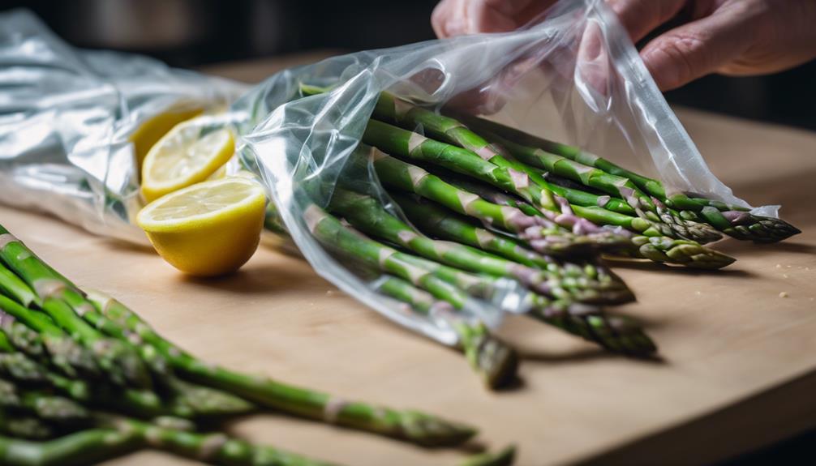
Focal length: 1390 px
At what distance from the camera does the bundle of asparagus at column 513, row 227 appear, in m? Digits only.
0.627
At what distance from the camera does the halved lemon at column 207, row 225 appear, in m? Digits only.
0.655
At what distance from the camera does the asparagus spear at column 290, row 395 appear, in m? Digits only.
0.539
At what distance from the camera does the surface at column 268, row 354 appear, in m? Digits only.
0.590
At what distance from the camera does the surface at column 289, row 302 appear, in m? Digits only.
0.647
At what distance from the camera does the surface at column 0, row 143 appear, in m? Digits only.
0.834
